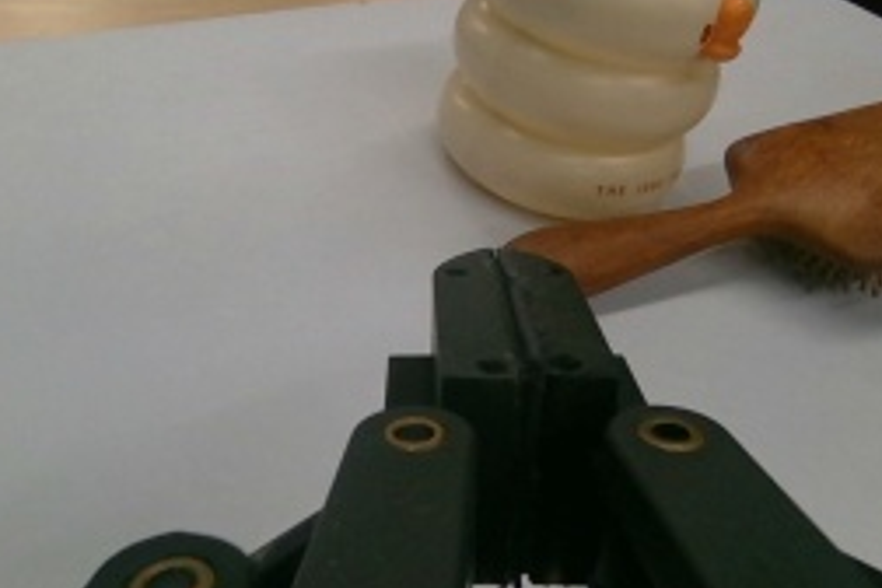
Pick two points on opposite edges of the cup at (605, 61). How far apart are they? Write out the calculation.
Physical size ≈ 9.7 cm
Endpoints: (459, 13), (711, 97)
Apparent size = √((711 - 459)² + (97 - 13)²) = 266 px
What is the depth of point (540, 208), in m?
0.291
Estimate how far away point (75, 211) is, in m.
0.259
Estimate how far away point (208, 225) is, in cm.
26.4
